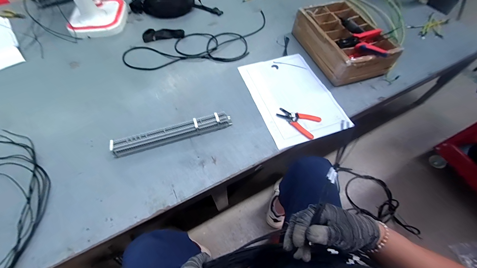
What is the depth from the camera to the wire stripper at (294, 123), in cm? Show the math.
Edges: (276, 114), (321, 120)
Physical span parallel to the image plane ~ 16.3 cm
Span in the image = sqrt((321 - 276)**2 + (120 - 114)**2) = 45 px
Focal length ~ 200 px
Distance from the camera = focal length * physical span / span in the image = 200 * 16.3 / 45 = 72.4 cm
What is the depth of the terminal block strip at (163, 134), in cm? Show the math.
Edges: (109, 150), (230, 117)
Physical span parallel to the image plane ~ 40.7 cm
Span in the image = sqrt((230 - 109)**2 + (150 - 117)**2) = 125 px
Distance from the camera = focal length * physical span / span in the image = 200 * 40.7 / 125 = 65.1 cm
